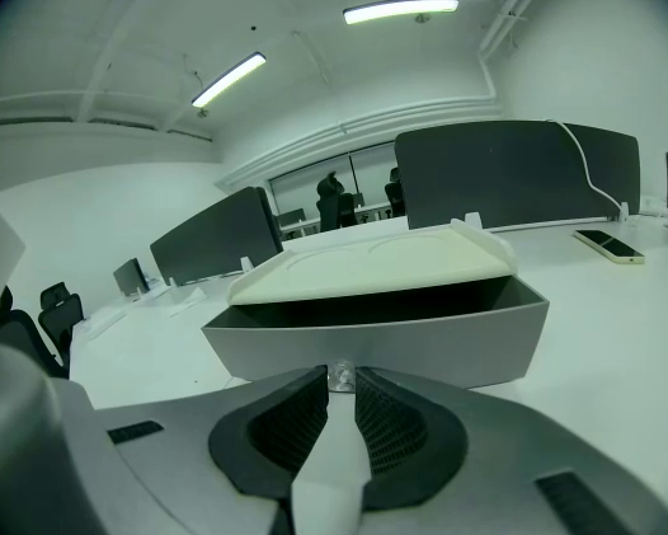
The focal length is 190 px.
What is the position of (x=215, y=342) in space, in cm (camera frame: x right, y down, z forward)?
(-9.5, 5.9, 13.3)

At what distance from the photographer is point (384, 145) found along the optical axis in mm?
2950

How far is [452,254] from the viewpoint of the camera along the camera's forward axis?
0.136m

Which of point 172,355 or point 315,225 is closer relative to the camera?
point 172,355

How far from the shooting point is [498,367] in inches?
3.59

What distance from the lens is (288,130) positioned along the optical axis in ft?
9.856

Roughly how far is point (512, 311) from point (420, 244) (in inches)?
4.34

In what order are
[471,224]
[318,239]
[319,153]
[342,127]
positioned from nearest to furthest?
[471,224] < [318,239] < [342,127] < [319,153]

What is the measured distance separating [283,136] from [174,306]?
11.882 feet

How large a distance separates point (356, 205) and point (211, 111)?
324.6 centimetres

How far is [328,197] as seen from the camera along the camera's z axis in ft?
4.895

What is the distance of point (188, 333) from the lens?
296 mm

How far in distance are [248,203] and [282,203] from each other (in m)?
3.666

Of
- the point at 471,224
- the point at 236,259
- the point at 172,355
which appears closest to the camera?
the point at 172,355

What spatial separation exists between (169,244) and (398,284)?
986mm

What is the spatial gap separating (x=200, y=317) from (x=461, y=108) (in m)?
3.653

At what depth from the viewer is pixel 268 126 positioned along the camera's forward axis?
3038 mm

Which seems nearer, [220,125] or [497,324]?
[497,324]

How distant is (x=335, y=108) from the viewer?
2.686 m

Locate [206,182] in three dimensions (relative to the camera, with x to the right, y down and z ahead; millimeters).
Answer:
(-2435, -1627, 3134)

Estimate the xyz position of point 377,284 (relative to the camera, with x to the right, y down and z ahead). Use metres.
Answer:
(0.029, 0.011, 0.124)

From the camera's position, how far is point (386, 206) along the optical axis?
269.0 centimetres

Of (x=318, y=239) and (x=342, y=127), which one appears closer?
(x=318, y=239)
